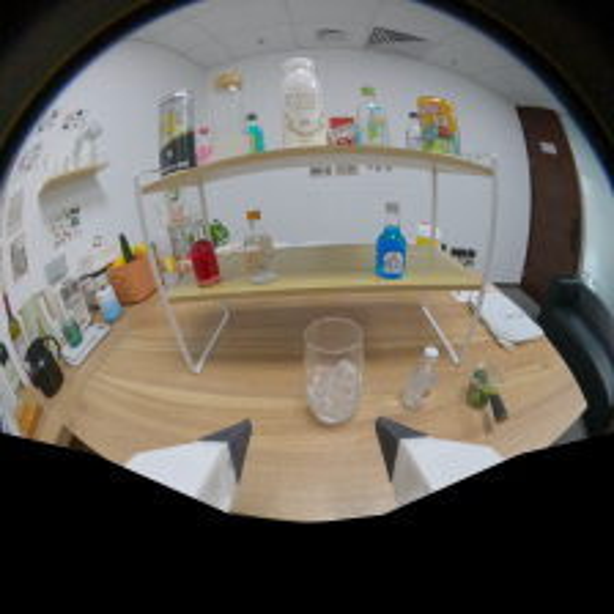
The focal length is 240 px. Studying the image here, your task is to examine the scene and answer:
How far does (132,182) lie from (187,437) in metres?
1.35

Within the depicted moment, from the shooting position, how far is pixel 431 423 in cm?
27.1

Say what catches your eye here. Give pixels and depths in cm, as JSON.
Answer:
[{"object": "table", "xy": [261, 472], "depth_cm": 23.6}, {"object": "orange pot", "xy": [132, 278], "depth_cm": 63.5}]

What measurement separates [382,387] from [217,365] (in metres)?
0.29

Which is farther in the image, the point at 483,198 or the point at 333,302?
the point at 483,198

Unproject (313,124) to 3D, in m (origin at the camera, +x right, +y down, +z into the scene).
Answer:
(0.008, -0.208, 0.211)

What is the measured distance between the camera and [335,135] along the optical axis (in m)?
1.59

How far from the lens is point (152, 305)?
660mm

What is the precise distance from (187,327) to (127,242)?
389 millimetres

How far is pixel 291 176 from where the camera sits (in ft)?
5.93

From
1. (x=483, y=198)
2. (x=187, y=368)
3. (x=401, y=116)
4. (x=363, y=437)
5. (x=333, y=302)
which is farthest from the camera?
(x=483, y=198)

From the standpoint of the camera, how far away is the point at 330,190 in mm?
1854

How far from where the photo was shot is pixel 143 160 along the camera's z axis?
947 millimetres

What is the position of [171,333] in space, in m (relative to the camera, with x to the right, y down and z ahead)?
(-0.332, 0.060, 0.518)

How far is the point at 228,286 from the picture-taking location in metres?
0.32

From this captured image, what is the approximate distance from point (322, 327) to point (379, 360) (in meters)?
0.18

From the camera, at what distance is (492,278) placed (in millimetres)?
2131

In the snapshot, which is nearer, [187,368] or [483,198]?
[187,368]
